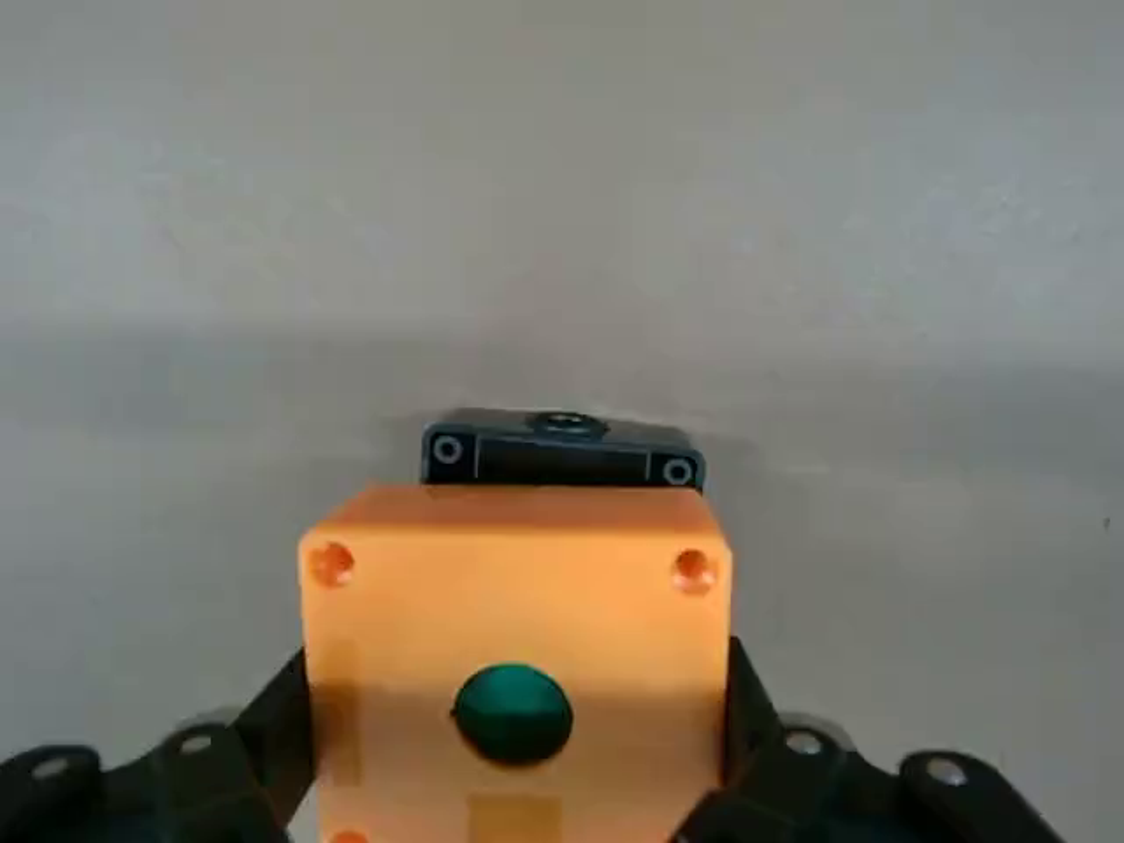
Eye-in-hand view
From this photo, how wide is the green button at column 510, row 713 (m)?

Approx. 0.020 m.

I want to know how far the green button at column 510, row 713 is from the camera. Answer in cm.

Approx. 12.1 cm.

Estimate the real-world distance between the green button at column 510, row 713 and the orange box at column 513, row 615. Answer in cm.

Approx. 1.9 cm.

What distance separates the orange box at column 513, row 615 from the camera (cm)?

Approx. 11.9 cm.

